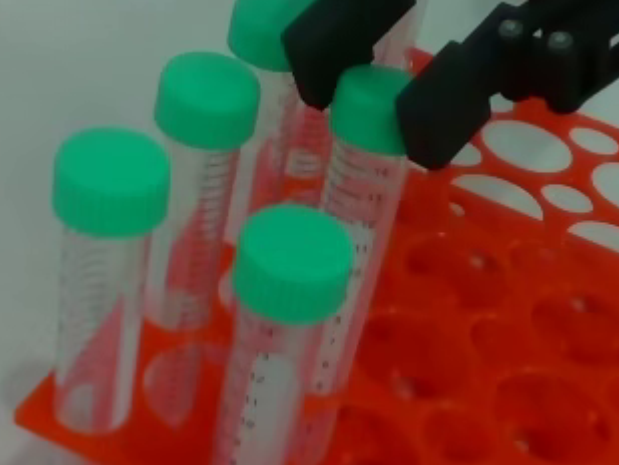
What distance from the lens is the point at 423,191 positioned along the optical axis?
358mm

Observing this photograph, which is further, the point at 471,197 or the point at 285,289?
the point at 471,197

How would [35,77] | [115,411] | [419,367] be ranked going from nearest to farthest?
[115,411] → [419,367] → [35,77]

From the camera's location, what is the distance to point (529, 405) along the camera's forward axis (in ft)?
0.956

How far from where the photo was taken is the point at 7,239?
370 mm

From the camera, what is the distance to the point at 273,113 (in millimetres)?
286

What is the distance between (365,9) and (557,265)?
0.117 meters

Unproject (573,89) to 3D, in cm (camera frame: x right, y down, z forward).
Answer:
(4.9, -2.7, 22.6)

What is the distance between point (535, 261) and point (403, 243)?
0.037 m

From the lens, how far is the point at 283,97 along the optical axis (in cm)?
28.4

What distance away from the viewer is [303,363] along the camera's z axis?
22.4cm

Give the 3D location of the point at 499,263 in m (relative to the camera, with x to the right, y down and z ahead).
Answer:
(0.051, 0.008, 0.327)

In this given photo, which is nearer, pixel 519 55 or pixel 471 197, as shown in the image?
pixel 519 55

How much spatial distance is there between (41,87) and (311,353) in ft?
0.799

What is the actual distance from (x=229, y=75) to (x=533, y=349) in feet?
0.349

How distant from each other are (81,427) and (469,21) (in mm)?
345

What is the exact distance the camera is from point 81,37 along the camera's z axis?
0.469 metres

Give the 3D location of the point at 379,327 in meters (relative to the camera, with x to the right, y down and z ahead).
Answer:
(0.017, 0.024, 0.302)

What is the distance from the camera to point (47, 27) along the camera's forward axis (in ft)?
1.541

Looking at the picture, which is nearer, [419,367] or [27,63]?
[419,367]

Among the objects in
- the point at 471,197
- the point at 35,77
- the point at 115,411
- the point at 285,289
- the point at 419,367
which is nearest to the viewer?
the point at 285,289

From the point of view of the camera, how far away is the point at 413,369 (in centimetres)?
29.3

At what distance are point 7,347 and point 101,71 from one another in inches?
5.85
